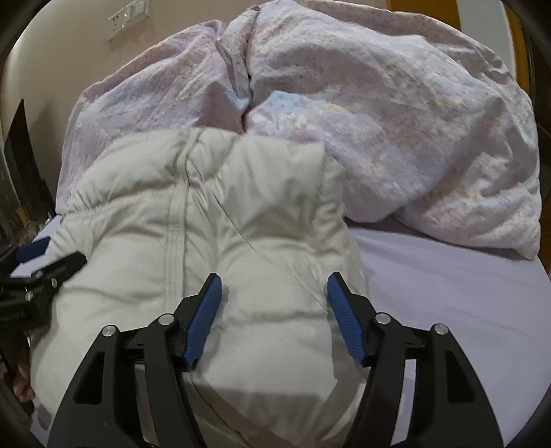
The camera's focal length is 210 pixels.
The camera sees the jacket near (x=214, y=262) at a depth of 0.12 m.
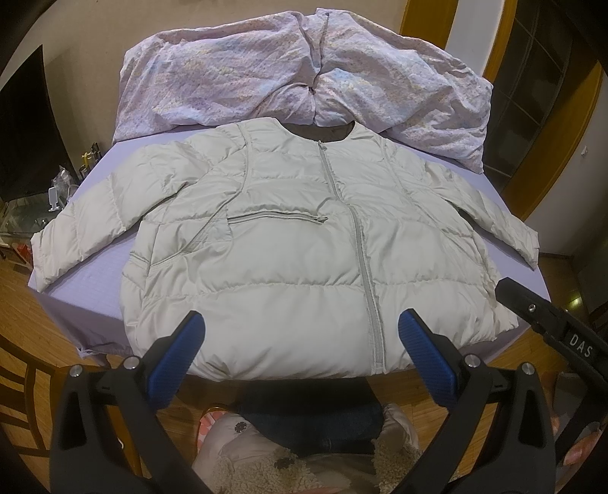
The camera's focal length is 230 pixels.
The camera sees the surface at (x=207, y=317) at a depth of 0.20 m.
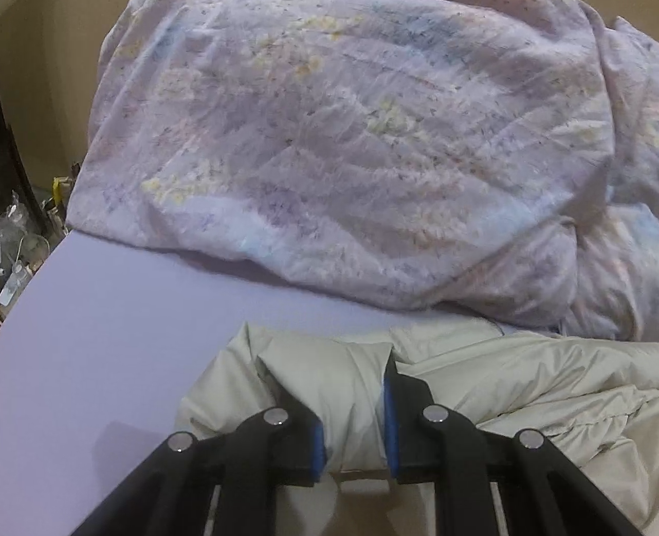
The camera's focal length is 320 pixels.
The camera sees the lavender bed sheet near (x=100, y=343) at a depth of 0.20 m.
